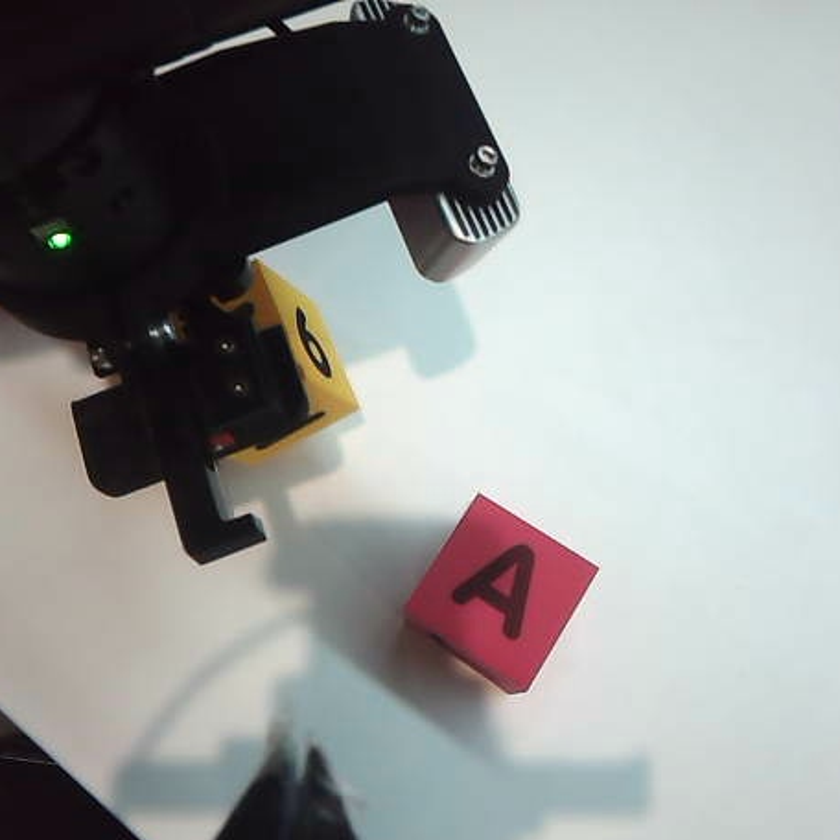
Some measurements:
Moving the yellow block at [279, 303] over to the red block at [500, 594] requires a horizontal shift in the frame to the right.
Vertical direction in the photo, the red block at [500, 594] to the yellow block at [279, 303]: up.
